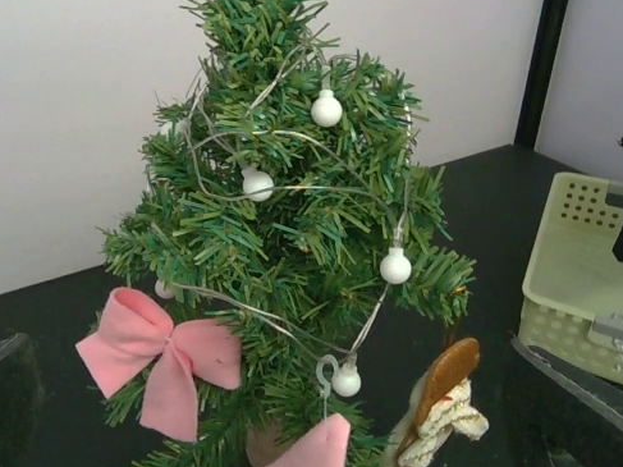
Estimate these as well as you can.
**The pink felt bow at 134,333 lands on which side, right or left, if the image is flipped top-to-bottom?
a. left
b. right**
a.

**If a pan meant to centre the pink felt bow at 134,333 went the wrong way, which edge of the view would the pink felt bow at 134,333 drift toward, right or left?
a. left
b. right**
a.

